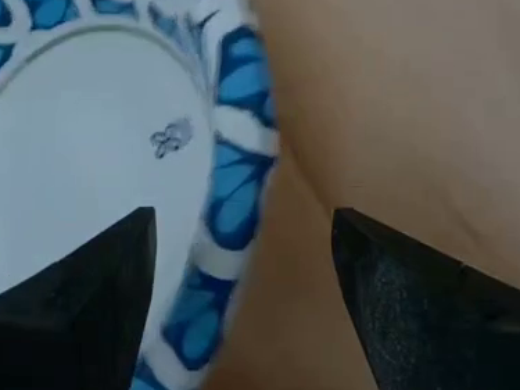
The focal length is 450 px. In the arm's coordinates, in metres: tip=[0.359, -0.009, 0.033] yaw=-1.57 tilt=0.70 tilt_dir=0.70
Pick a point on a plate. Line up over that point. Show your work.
Plate: pixel (65, 106)
Going straight down, the gripper lands at: (254, 231)
Error right in the image ≈ -0.097 m
Error up in the image ≈ 0.051 m
Image right, in the arm's axes = (cos(yaw), sin(yaw)) = (cos(-1.57), sin(-1.57)) = (0.001, -1.000)
Image up, in the arm's axes = (-sin(yaw), cos(yaw)) = (1.000, 0.001)
Move = error right × image right + error up × image up = -0.097 × (0.001, -1.000) + 0.051 × (1.000, 0.001) = (0.051, 0.097) m
New position = tip + move = (0.359, -0.009) + (0.051, 0.097) = (0.410, 0.088) m
Length of the move = √(0.051² + 0.097²) = 0.110 m
Lined up to begin with (within 0.02 m)? 0.110 ≥ 0.02, so no
